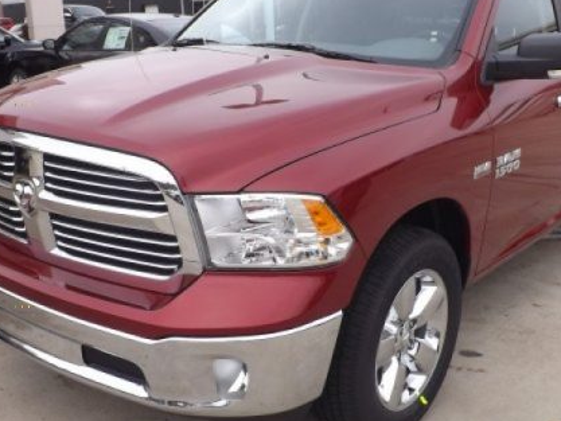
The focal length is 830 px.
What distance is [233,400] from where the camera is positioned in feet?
8.52

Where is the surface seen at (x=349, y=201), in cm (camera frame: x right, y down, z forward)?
(22, -3, 271)

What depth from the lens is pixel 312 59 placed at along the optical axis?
357 cm

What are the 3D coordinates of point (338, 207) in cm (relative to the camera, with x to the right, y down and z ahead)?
(19, -1, 268)

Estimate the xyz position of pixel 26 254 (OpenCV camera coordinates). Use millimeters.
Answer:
(-935, 164, 3061)

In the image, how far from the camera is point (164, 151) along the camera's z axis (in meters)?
2.60

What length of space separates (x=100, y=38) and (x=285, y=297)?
8645mm

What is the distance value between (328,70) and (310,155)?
31.7 inches

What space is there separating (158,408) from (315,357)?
0.53m

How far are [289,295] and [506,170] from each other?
5.02 feet

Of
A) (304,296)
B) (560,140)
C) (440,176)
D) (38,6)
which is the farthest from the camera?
(38,6)

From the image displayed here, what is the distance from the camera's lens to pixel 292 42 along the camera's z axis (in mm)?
3909

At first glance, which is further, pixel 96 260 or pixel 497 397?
pixel 497 397

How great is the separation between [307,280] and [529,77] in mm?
1537

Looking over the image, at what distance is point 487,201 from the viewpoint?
3.57 meters

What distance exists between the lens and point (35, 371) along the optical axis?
12.3ft

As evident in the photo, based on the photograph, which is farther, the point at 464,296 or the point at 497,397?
the point at 464,296

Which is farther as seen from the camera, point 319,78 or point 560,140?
point 560,140

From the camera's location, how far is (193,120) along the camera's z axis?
110 inches

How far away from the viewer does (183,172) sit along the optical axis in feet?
8.36

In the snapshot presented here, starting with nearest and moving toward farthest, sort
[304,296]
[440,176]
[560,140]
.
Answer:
[304,296], [440,176], [560,140]

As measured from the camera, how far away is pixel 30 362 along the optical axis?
3829 millimetres

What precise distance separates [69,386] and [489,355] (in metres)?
1.96
